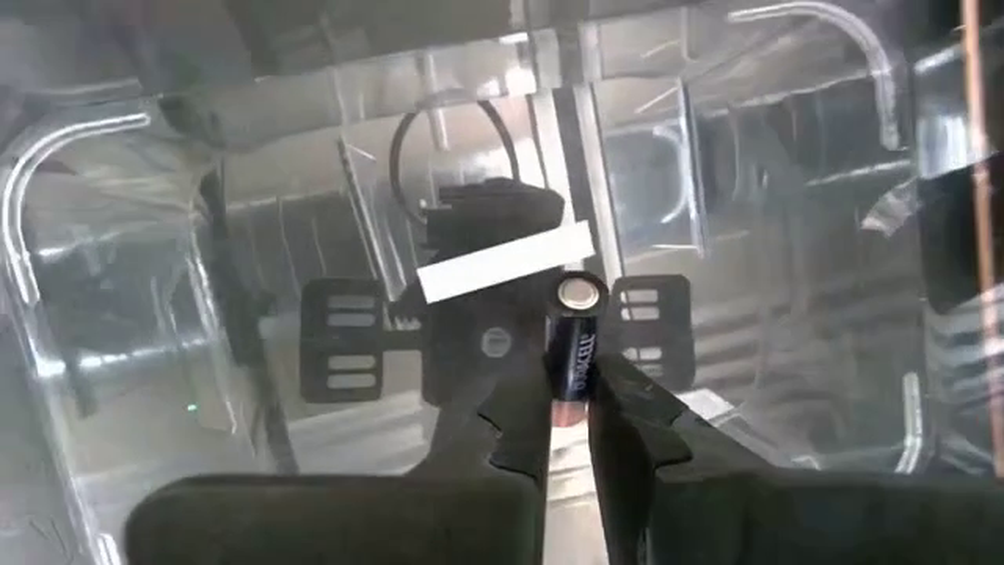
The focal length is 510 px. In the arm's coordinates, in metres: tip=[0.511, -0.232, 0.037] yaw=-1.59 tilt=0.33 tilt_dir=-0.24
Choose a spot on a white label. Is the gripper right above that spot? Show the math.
White label: pixel (505, 262)
Going straight down, the gripper lands at: (558, 372)
Error right in the picture ≈ -0.010 m
Error up in the picture ≈ 0.023 m
Picture right, in the arm's axes = (cos(yaw), sin(yaw)) = (cos(-1.59), sin(-1.59)) = (-0.019, -1.000)
Picture up, in the arm's axes = (-sin(yaw), cos(yaw)) = (1.000, -0.019)
Move = error right × picture right + error up × picture up = -0.010 × (-0.019, -1.000) + 0.023 × (1.000, -0.019) = (0.023, 0.010) m
New position = tip + move = (0.511, -0.232) + (0.023, 0.010) = (0.534, -0.222) m
Length of the move = √(0.023² + 0.010²) = 0.025 m
Lined up (within 0.02 m)? 0.025 ≥ 0.02, so no
